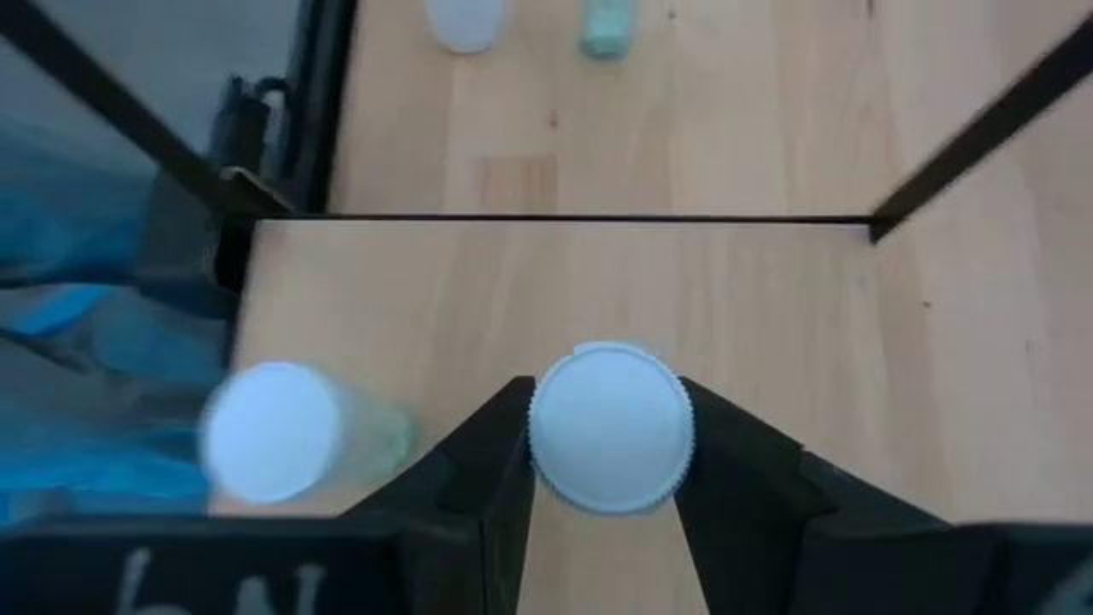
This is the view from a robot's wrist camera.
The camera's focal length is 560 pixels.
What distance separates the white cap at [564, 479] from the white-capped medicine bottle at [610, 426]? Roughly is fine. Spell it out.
one centimetre
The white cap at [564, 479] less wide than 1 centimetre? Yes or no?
no
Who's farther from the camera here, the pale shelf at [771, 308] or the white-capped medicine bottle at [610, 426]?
the pale shelf
